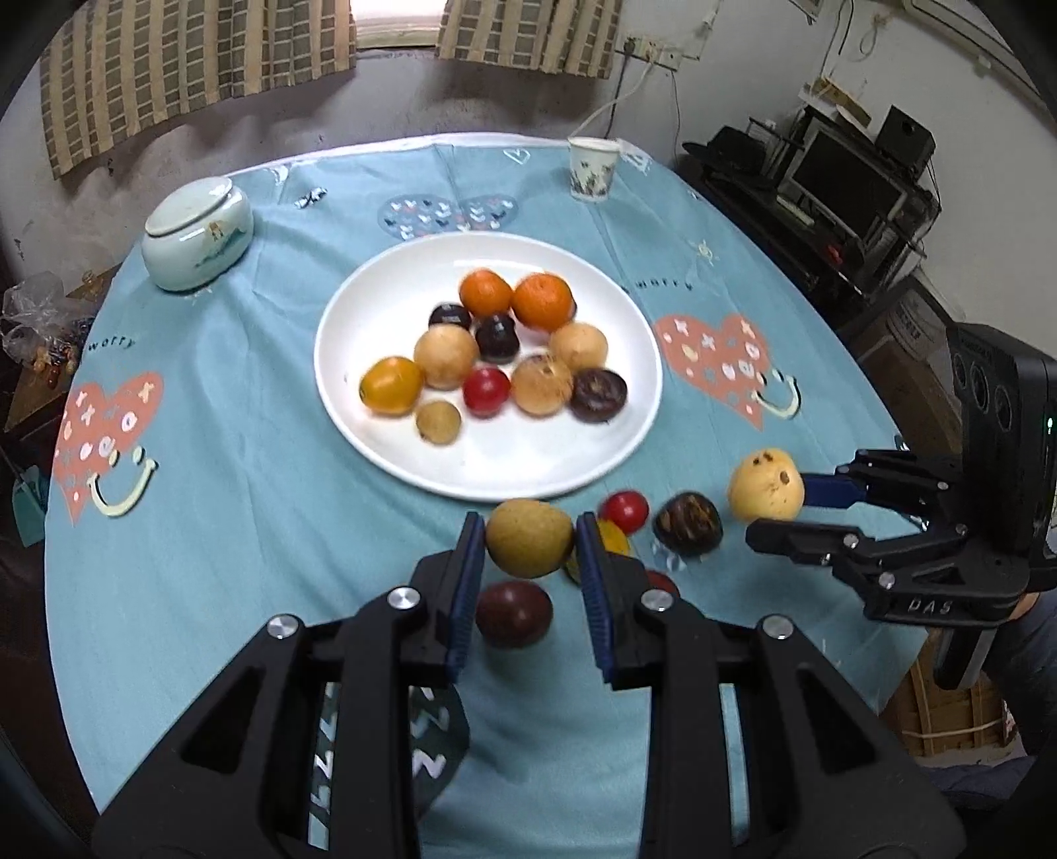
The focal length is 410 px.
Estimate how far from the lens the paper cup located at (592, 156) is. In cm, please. 43.5 cm.
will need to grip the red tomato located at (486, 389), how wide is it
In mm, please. 28 mm.
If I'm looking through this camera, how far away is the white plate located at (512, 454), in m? 0.264 m.
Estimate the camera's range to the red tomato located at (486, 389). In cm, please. 25.6 cm.
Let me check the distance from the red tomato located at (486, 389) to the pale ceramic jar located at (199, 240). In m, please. 0.321 m.
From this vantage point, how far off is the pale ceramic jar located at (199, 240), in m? 0.261 m.
